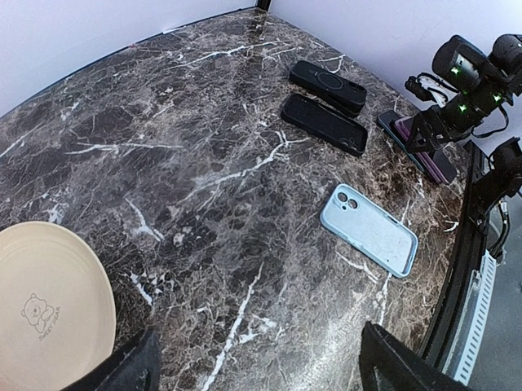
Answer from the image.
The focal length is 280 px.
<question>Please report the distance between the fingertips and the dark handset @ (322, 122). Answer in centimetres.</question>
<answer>41.5 centimetres</answer>
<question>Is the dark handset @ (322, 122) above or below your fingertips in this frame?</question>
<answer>above</answer>
